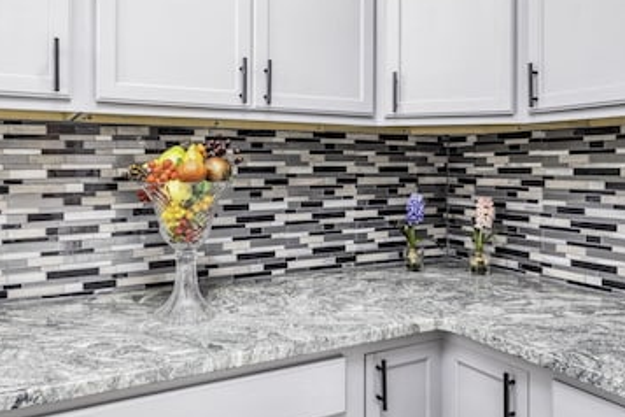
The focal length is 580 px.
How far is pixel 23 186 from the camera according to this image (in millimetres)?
1608

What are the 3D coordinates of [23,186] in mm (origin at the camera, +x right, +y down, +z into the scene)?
(-829, -63, 1608)

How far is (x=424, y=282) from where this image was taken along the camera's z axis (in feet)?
6.55

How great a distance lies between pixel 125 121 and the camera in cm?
166

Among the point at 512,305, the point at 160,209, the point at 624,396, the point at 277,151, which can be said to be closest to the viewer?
the point at 624,396

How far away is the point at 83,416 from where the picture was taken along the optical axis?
1.12 m

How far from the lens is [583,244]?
77.5 inches

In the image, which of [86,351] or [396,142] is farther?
[396,142]

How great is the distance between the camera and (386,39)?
1.83 m

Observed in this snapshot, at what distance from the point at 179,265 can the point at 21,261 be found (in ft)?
1.65

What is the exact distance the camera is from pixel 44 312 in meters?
1.55

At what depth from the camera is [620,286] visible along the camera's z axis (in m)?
1.87

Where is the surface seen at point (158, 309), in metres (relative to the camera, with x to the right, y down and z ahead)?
(-0.43, 0.28, 1.60)

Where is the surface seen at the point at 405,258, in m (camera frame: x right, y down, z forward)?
(0.36, 0.19, 2.33)

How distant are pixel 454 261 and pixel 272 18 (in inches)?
49.6

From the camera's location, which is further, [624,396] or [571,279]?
[571,279]

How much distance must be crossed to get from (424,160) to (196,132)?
0.98 meters

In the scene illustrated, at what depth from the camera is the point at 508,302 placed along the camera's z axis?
1757 mm

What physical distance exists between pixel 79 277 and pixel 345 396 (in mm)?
853

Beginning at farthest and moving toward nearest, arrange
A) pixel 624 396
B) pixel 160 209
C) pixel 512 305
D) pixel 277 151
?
pixel 277 151 → pixel 512 305 → pixel 160 209 → pixel 624 396

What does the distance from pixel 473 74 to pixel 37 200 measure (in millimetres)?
1341

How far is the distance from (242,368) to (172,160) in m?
0.51

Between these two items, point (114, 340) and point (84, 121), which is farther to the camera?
point (84, 121)
